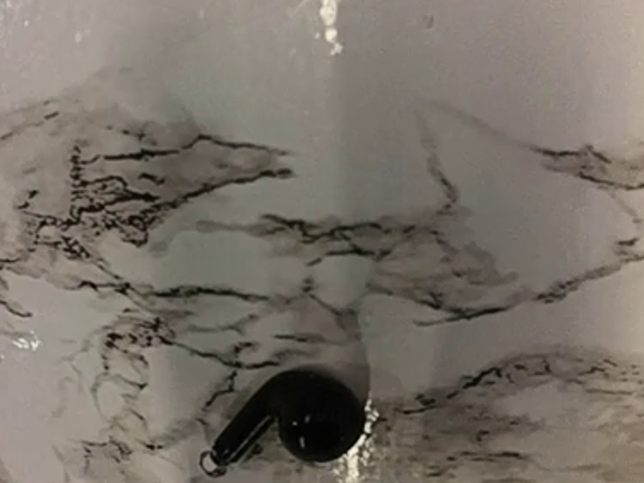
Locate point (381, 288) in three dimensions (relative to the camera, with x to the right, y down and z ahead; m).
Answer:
(0.010, 0.008, 0.098)

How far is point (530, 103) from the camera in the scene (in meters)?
0.09

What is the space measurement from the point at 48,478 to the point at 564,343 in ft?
0.39

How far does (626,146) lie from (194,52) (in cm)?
7.0

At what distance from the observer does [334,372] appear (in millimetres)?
104

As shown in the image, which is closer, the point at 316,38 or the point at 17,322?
the point at 316,38

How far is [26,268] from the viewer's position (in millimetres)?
105

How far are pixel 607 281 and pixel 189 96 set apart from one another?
2.98 inches

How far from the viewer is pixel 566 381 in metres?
0.10

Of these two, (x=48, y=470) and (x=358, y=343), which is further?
(x=48, y=470)

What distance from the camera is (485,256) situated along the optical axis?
0.308 feet

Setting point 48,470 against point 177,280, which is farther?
point 48,470

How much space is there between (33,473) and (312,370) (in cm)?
7.9

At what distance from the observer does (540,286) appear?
9.4 centimetres

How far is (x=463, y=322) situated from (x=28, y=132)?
0.274ft

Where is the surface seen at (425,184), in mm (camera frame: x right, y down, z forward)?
(16, -9, 91)

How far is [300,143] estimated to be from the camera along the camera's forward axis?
0.299ft

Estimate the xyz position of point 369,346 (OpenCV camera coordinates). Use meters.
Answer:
(0.008, 0.018, 0.102)

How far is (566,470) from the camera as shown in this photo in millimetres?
106

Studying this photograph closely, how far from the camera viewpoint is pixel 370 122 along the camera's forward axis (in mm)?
89
